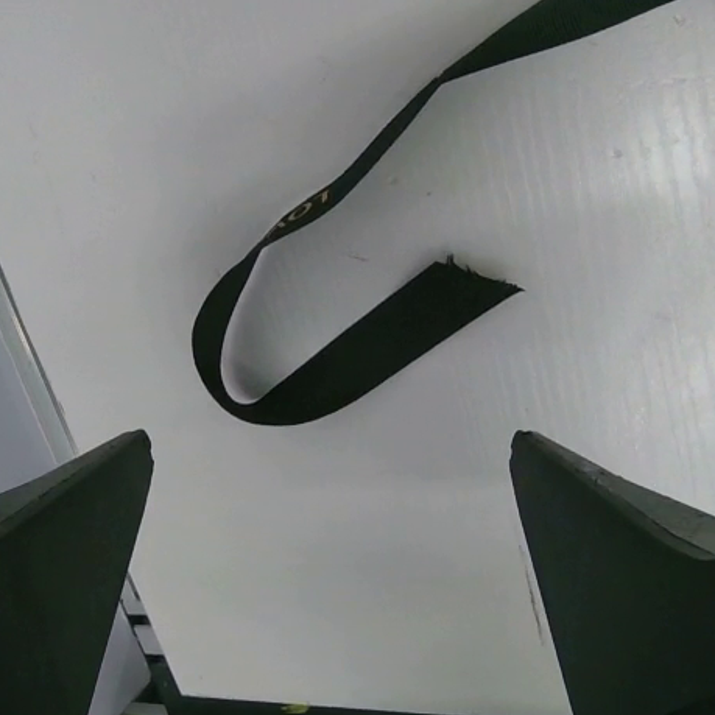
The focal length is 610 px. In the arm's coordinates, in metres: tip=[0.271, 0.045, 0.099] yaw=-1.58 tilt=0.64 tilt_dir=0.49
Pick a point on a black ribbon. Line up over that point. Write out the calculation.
Black ribbon: pixel (447, 295)
Where the gripper would land: (412, 347)
Error right in the image ≈ 0.012 m
Error up in the image ≈ 0.020 m
Image right, in the arm's axes = (cos(yaw), sin(yaw)) = (cos(-1.58), sin(-1.58)) = (-0.009, -1.000)
Image up, in the arm's axes = (-sin(yaw), cos(yaw)) = (1.000, -0.009)
Move = error right × image right + error up × image up = 0.012 × (-0.009, -1.000) + 0.020 × (1.000, -0.009) = (0.020, -0.012) m
Goal = tip + move = (0.271, 0.045) + (0.020, -0.012) = (0.291, 0.033) m
Length of the move = √(0.020² + (-0.012)²) = 0.023 m
Lined up before the move (within 0.02 m)? 0.023 ≥ 0.02, so no
